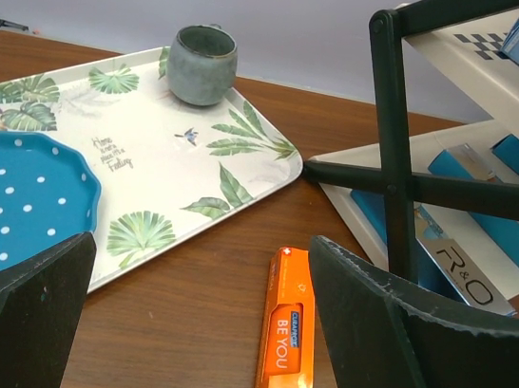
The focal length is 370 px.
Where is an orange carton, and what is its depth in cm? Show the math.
Position in the image: (285, 367)
Endpoints: (263, 328), (314, 330)
Span in the image = √((314 - 263)² + (330 - 328)²) = 51 px
Actual span ≈ 4.7 cm
Distance from the camera = focal length · actual span / span in the image = 370 · 4.7 / 51 = 34.1 cm
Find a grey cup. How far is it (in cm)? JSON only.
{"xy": [202, 56], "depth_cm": 45.7}
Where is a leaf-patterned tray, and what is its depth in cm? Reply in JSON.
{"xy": [178, 167], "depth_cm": 44.9}
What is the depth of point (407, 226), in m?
0.337
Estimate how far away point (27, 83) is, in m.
0.479
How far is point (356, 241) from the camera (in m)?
0.441
